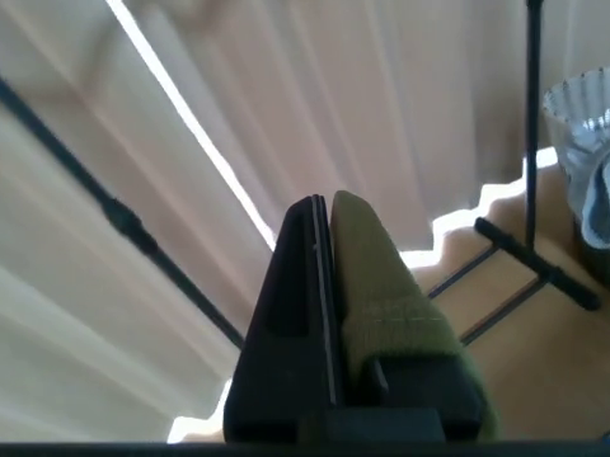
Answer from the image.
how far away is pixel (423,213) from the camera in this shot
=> 1164 mm.
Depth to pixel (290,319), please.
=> 85 mm.
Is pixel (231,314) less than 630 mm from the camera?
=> Nope.
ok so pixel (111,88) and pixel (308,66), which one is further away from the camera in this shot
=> Pixel (308,66).
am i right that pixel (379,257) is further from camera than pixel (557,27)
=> Nope.
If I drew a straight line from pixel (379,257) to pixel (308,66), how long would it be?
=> 740 mm.
